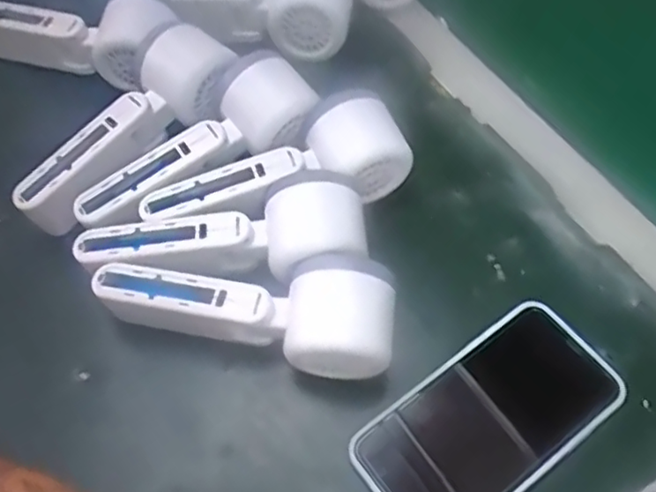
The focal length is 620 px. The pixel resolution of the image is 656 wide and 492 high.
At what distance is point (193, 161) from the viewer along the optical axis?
374 millimetres

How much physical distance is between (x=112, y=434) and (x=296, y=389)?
4.11 inches

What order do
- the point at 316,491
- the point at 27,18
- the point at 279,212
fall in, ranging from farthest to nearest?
the point at 27,18 > the point at 279,212 > the point at 316,491

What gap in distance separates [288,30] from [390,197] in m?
0.140

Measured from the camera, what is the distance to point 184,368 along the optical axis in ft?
1.146

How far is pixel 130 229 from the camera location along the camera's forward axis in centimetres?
35.5

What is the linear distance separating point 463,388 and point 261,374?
11.4 centimetres

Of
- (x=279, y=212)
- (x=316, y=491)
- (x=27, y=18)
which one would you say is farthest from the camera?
(x=27, y=18)

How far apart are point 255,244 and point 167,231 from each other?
0.167ft

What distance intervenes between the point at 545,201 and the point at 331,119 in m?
0.150

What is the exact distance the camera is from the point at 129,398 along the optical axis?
1.126ft

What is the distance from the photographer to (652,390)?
34.7 cm

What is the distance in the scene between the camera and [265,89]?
0.380 metres

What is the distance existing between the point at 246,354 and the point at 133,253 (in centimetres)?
8.7

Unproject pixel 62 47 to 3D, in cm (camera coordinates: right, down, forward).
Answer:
(-18.1, -13.5, 41.7)

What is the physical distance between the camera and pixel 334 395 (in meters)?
0.350

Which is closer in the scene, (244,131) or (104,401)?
(104,401)

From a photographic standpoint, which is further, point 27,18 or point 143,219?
point 27,18

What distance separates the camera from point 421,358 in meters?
0.354

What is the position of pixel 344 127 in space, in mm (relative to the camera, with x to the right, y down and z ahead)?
(10, -72, 375)

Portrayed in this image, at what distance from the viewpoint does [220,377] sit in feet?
1.148

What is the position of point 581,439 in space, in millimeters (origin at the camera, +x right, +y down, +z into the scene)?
(135, 103, 332)
